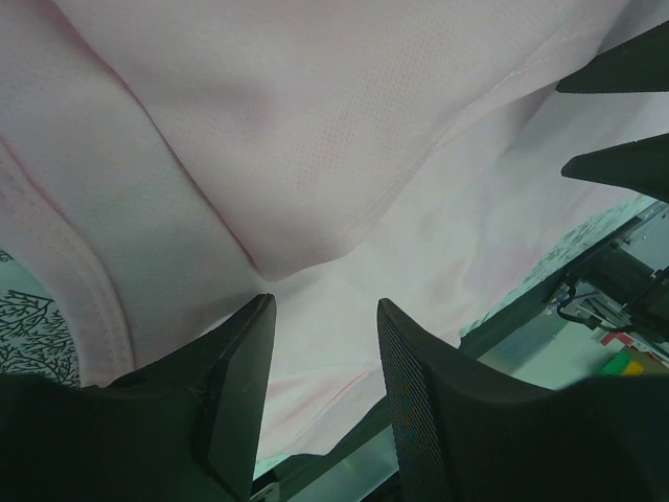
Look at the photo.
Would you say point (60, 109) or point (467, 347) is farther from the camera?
Point (467, 347)
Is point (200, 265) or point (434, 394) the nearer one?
Point (434, 394)
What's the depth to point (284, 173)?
113 millimeters
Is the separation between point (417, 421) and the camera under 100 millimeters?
Yes
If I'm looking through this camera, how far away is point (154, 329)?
132 millimeters
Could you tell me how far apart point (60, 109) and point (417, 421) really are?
91 millimeters
